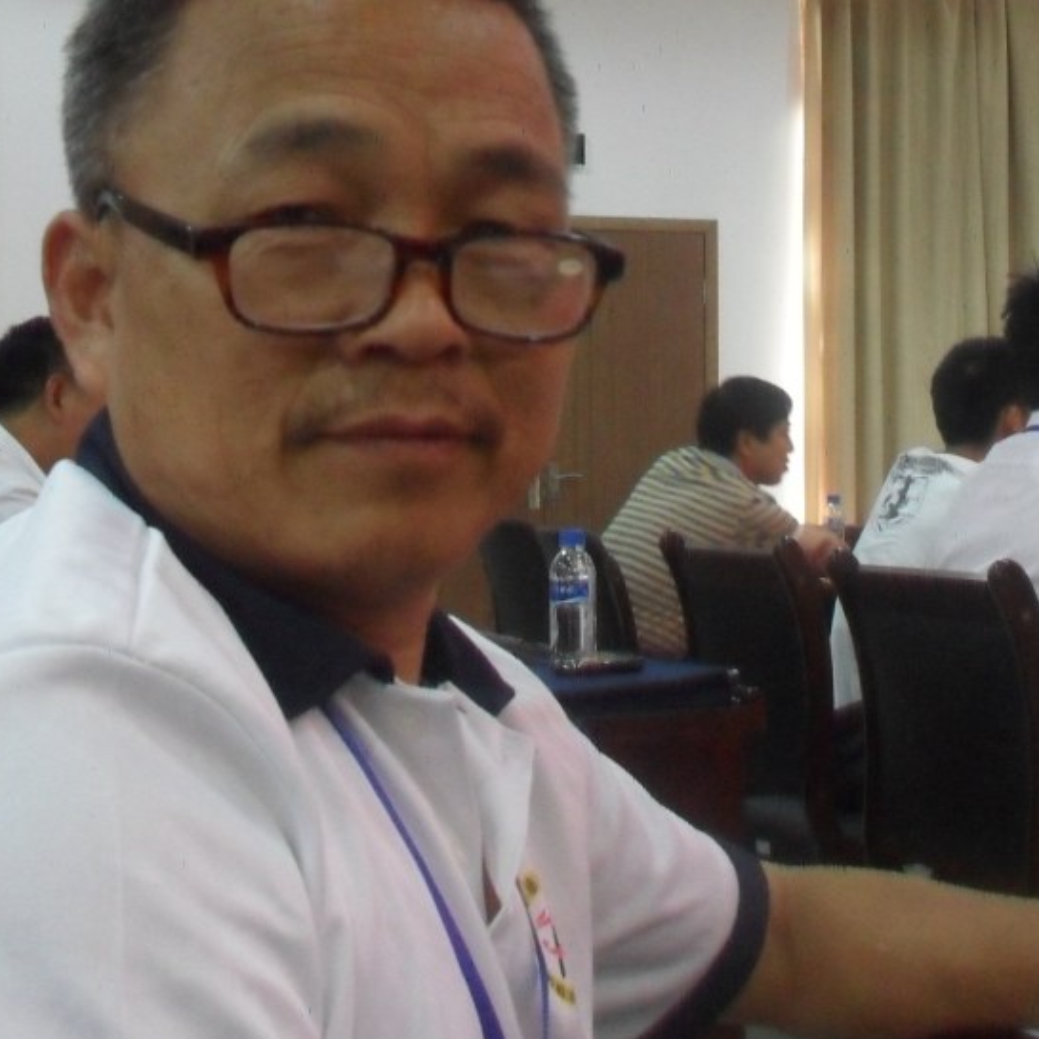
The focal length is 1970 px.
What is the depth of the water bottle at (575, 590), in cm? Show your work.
Edges: (570, 527), (573, 670)
Physical span ≈ 18.6 cm
Apparent span = √((573 - 570)² + (670 - 527)²) = 143 px
Distance = focal length × physical span / apparent span = 1970 × 18.6 / 143 = 256.2 cm
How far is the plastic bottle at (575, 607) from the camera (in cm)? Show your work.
Edges: (570, 527), (572, 671)
Physical span ≈ 18.7 cm
Apparent span = √((572 - 570)² + (671 - 527)²) = 144 px
Distance = focal length × physical span / apparent span = 1970 × 18.7 / 144 = 255.8 cm
